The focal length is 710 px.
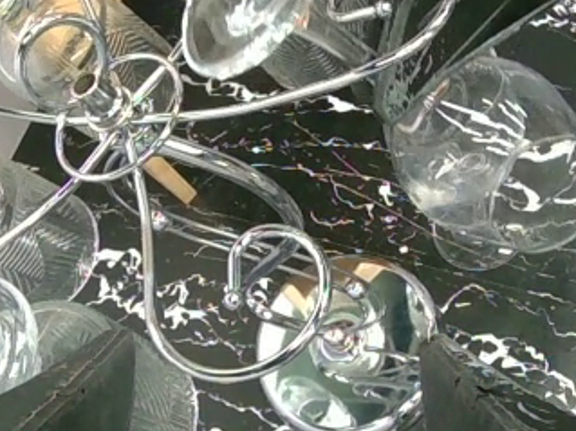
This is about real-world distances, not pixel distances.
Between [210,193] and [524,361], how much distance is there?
12.17 inches

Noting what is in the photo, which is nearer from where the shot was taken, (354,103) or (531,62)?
(531,62)

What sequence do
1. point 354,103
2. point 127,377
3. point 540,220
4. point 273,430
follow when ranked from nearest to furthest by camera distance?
point 127,377 < point 540,220 < point 273,430 < point 354,103

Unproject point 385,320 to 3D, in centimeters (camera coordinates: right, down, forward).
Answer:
(7.2, 7.7, 51.6)

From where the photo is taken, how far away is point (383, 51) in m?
0.259

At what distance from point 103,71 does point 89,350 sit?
159 millimetres

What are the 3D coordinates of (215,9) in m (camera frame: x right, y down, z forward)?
(-0.025, -0.072, 0.250)

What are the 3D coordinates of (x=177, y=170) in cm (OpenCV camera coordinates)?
(-10.4, -4.2, 66.9)

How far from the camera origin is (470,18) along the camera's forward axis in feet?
0.861

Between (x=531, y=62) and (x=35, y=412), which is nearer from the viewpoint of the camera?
(x=35, y=412)

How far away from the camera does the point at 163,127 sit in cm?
25.7

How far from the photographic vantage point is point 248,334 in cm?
56.9

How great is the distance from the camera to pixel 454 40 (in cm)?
26.5

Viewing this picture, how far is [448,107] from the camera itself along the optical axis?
0.912 feet

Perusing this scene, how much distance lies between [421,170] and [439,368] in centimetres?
16.8

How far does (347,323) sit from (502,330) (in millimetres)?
111

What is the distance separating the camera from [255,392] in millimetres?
545

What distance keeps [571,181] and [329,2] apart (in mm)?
132

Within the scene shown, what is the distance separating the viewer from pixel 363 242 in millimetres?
569

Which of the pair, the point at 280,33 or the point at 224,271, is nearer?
the point at 280,33

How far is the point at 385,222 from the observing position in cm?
57.0

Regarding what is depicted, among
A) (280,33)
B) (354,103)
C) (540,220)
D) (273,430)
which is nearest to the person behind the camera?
(280,33)

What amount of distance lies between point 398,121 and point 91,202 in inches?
18.82
